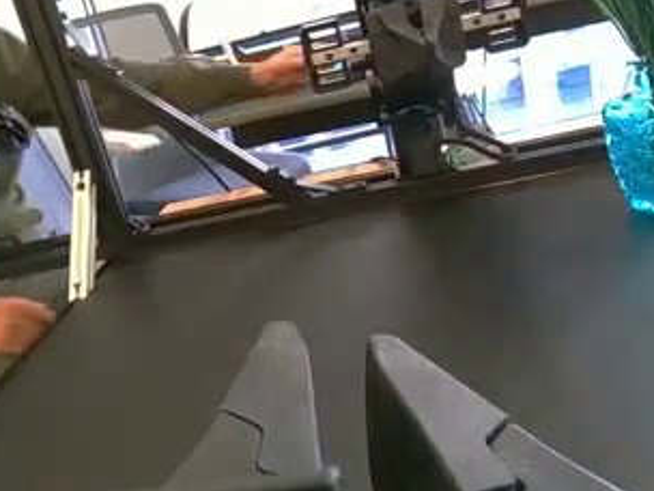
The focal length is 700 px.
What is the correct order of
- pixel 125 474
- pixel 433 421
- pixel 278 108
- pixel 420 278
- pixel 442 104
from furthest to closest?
1. pixel 278 108
2. pixel 442 104
3. pixel 420 278
4. pixel 125 474
5. pixel 433 421

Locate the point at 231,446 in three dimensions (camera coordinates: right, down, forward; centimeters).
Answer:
(-0.9, 2.0, 6.8)

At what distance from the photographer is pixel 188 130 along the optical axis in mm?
745

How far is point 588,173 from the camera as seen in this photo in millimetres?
700

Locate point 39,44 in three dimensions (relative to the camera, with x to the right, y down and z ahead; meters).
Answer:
(-0.303, -0.212, 0.728)

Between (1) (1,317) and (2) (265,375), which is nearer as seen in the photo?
(2) (265,375)

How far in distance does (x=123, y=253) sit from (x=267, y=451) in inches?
30.20

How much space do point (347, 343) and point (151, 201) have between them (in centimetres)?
81.8

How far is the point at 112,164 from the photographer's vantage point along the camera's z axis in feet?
2.58

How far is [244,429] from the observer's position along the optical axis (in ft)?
0.24

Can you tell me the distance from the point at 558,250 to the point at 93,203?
496 mm

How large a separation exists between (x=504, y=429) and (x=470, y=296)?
0.46m

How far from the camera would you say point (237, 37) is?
10.765 feet

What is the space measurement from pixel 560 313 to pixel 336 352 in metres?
0.41

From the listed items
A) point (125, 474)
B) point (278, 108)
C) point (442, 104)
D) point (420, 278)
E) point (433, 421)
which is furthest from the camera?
point (278, 108)

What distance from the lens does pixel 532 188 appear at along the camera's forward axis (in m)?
0.70

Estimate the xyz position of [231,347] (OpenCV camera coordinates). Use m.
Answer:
(-0.073, 0.077, 0.530)

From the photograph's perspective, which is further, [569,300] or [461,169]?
[461,169]

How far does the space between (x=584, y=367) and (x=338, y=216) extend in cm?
38.0

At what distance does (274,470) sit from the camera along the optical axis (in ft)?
0.21

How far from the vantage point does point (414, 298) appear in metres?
0.54

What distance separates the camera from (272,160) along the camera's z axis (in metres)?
0.88

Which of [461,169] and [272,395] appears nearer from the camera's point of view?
[272,395]
